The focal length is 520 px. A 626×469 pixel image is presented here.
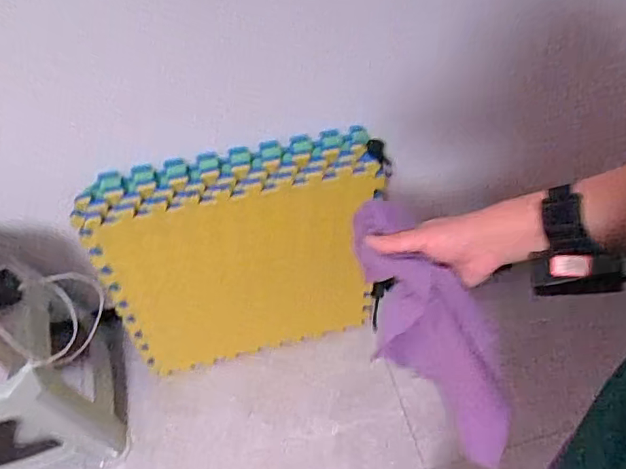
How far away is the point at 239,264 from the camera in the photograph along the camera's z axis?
114.6 cm

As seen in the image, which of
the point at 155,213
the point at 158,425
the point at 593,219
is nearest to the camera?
the point at 593,219

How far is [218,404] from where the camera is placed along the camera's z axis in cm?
127.9

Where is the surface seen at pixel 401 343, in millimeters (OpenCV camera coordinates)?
(89, 110, 528)

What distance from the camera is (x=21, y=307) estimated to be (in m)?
1.030

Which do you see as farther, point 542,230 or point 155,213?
point 155,213

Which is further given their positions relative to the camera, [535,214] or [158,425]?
[158,425]

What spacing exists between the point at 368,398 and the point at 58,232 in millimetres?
835

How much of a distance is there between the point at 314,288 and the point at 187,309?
308 mm

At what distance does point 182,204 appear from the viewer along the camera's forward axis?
964mm

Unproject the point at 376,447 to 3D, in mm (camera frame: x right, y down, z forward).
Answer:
(154, 515, 1262)

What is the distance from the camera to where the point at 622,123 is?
1.152m

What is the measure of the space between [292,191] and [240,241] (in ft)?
0.582

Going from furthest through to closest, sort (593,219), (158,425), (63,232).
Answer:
(158,425), (63,232), (593,219)

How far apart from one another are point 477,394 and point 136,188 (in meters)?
0.706

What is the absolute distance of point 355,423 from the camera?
129.6 centimetres

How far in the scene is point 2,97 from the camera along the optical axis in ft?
2.692

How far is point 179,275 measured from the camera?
1.109 meters

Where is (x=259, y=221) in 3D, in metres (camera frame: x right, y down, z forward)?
(-0.109, -0.027, 1.054)

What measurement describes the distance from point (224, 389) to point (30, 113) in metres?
0.786

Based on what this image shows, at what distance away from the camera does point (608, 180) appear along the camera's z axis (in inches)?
17.72

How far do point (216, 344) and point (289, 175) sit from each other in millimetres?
551
